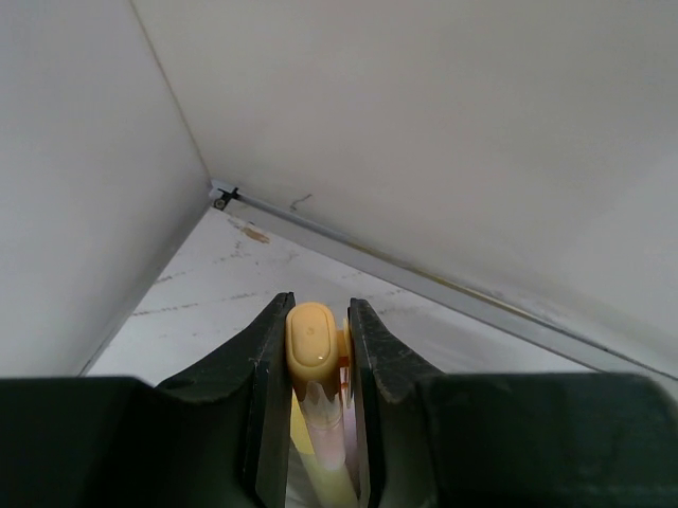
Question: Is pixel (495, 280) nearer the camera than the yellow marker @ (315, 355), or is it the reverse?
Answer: yellow marker @ (315, 355)

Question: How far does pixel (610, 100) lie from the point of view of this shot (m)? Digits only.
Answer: 0.205

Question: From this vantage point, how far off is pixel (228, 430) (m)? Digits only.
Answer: 0.062

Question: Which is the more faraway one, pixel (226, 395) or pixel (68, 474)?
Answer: pixel (226, 395)

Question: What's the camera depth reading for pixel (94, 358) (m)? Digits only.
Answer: 0.350

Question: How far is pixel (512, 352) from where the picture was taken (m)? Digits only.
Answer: 0.364

